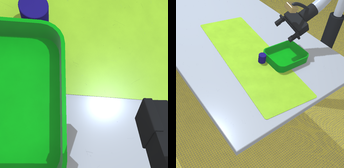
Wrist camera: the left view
- Tell me if the cylinder at (34, 9) is further right than the fingers. Return JSON.
- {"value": false}
- If the hand keeps moving straight where it points, how far until the fingertips are level with the cylinder at (34, 9), in cm? Return JSON.
- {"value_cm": 12.5}
